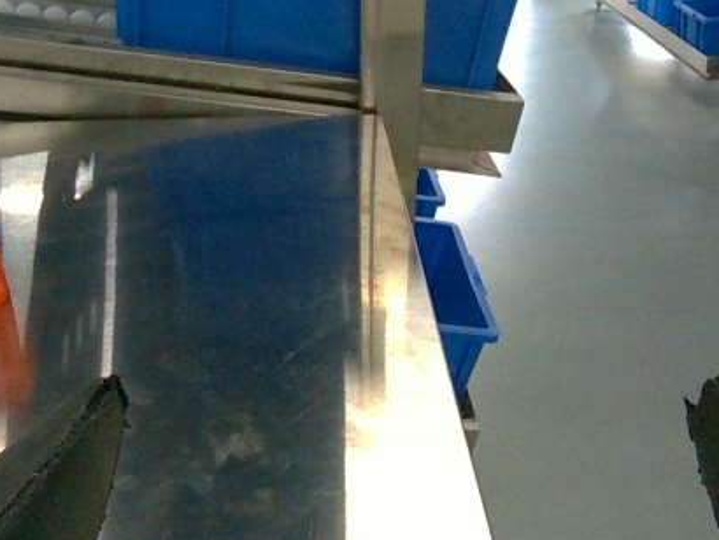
> How far is the spot at x=318, y=300 from where the picture was taken in m? Format: JSON
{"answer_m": 0.471}
> Which is nearer to the camera, would you say: the spot at x=328, y=23 or the spot at x=251, y=442? Format: JSON
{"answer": "spot at x=251, y=442"}
> How far apart, point to point, are the spot at x=251, y=442 and the spot at x=211, y=79 in m? Format: JSON
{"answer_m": 0.526}
> What's the camera's distance to the spot at x=234, y=481 in m? Format: JSON
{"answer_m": 0.339}
> How far back from the lens is the spot at x=111, y=53 in m? Format: JSON
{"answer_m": 0.753}
